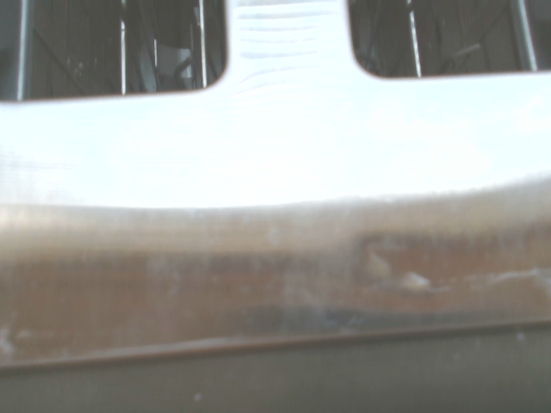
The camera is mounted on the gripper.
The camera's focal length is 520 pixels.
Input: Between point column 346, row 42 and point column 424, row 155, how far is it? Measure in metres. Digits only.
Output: 0.02
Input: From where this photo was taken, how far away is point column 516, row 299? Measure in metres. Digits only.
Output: 0.07
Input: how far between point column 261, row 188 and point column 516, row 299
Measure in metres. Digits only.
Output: 0.04
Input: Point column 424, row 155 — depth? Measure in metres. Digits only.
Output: 0.08
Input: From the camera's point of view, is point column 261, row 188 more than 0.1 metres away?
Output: Nope.
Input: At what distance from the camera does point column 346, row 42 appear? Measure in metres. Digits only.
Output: 0.08
